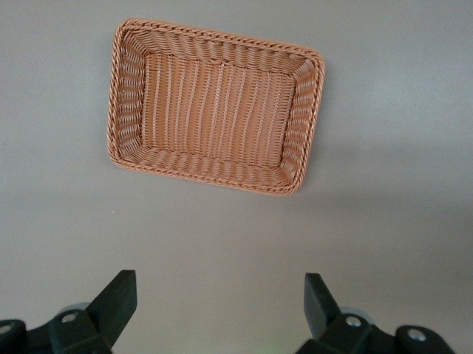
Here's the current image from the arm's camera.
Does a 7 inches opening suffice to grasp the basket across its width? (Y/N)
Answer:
N.
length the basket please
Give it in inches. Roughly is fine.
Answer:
13
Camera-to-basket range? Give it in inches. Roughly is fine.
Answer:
21
